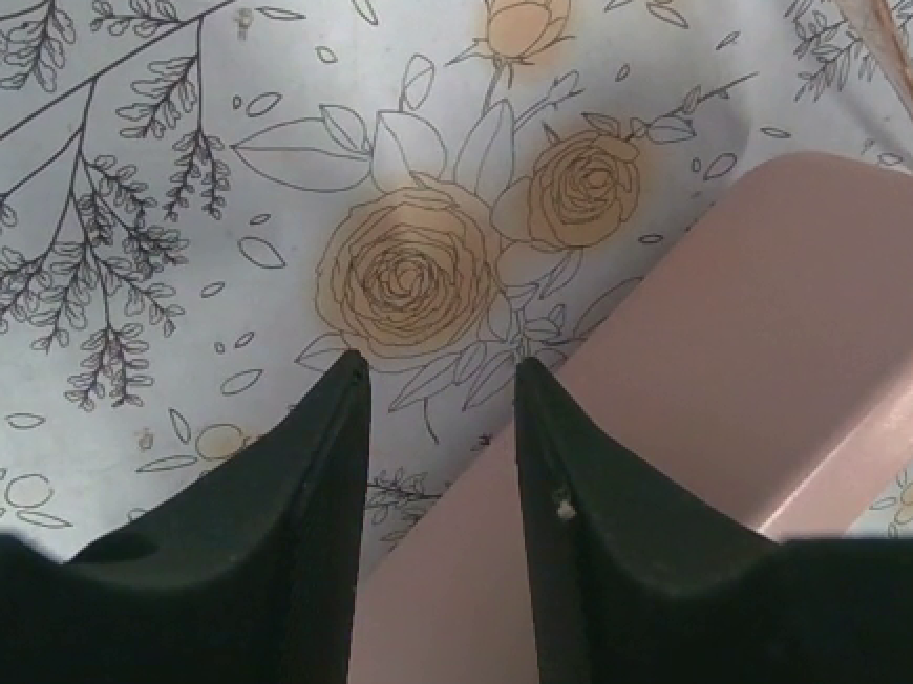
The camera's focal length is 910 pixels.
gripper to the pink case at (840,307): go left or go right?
right
